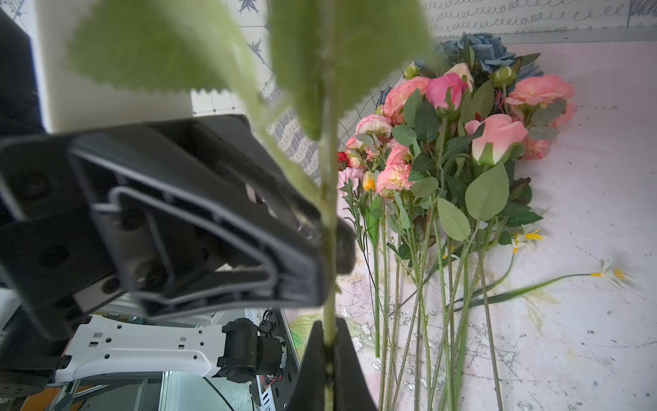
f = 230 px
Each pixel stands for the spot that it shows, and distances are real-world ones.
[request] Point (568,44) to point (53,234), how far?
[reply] 24.0 in
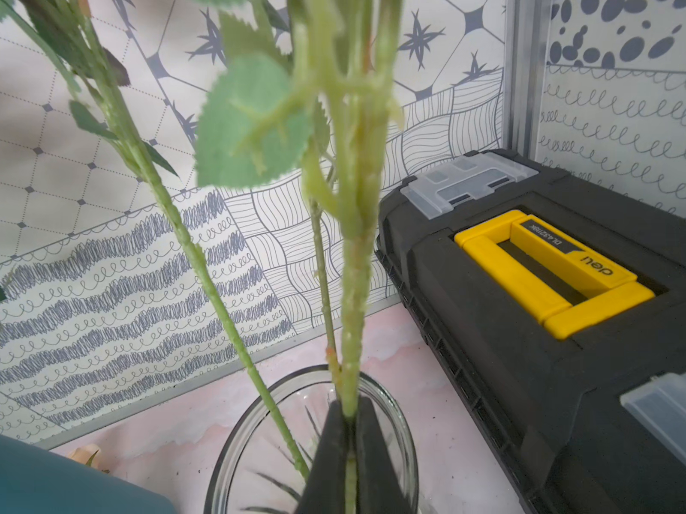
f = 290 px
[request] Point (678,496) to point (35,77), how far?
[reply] 20.0 in
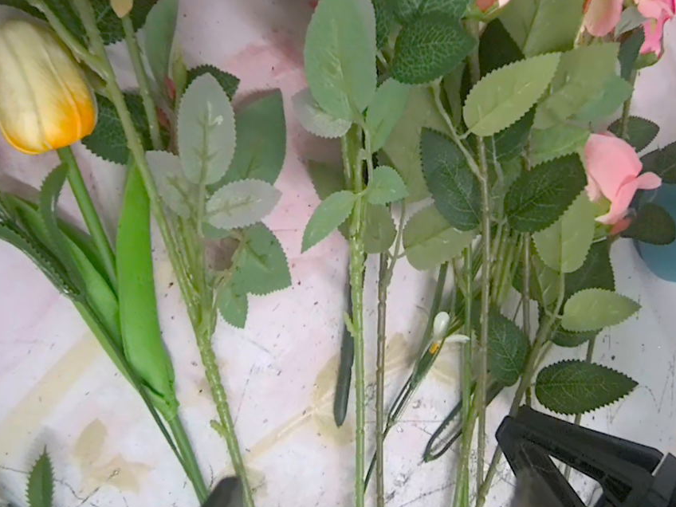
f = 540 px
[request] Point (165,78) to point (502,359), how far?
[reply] 9.2 in
